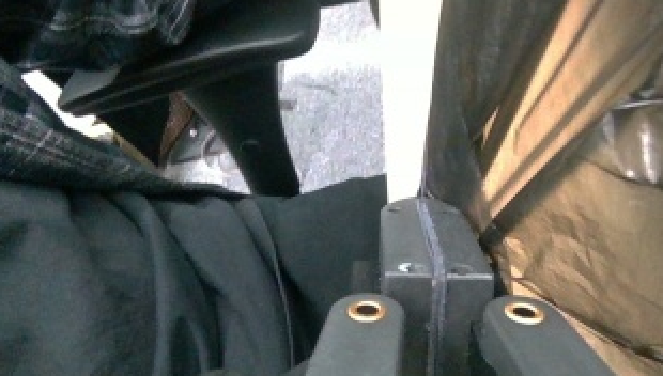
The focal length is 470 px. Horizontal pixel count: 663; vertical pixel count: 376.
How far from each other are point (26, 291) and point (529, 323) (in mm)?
264

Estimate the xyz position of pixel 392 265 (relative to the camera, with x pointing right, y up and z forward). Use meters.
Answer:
(0.011, -0.013, 0.079)

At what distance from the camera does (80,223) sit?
11.94 inches

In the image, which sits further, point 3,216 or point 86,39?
point 86,39

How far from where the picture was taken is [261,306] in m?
0.31

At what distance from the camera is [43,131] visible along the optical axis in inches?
11.99

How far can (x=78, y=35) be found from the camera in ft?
1.26

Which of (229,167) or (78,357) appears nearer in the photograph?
(78,357)

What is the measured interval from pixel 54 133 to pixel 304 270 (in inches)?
7.28

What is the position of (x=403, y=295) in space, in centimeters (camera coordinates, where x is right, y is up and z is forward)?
(1.2, -1.8, 7.7)

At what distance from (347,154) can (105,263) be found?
0.98m

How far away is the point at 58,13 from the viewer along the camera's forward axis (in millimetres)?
366

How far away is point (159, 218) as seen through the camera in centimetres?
34.1

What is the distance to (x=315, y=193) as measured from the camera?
40.1 cm

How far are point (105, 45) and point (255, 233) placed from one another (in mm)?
201

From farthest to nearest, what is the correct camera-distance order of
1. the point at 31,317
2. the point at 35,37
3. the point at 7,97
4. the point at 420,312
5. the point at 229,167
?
the point at 229,167, the point at 35,37, the point at 7,97, the point at 31,317, the point at 420,312

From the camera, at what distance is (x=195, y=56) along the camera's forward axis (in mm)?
395

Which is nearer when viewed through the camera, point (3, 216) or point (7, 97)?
point (3, 216)

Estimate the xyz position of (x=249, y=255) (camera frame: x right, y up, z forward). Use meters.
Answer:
(-0.058, -0.049, 0.339)

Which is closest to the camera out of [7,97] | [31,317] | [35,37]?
[31,317]

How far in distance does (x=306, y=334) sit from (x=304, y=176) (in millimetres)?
946

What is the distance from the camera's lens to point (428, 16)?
35.6 centimetres

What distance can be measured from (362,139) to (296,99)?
1.009 ft
